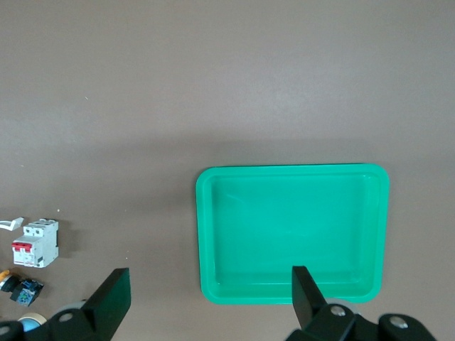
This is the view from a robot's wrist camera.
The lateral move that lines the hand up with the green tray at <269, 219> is 88 mm right.
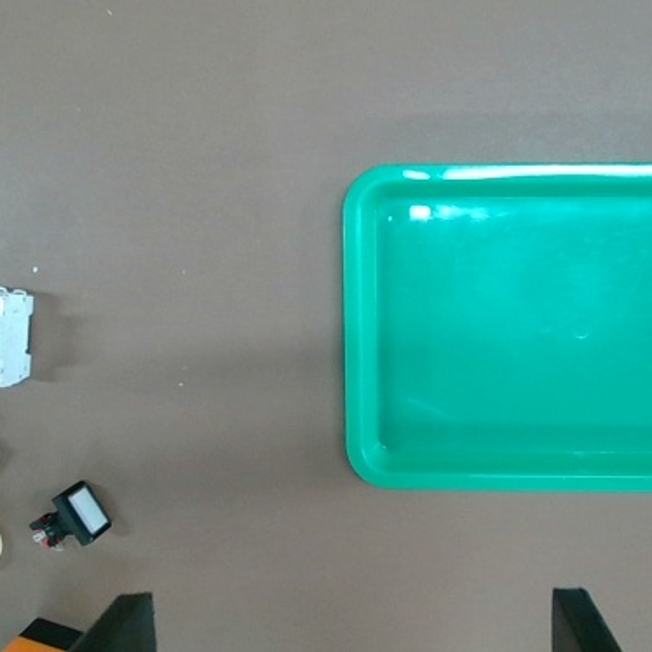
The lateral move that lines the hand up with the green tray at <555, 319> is 146 mm right.
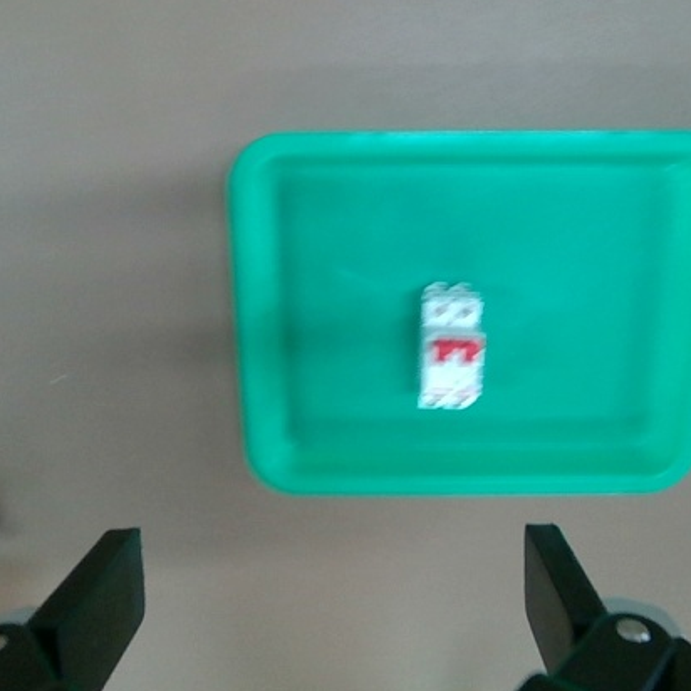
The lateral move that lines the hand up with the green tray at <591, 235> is 166 mm right.
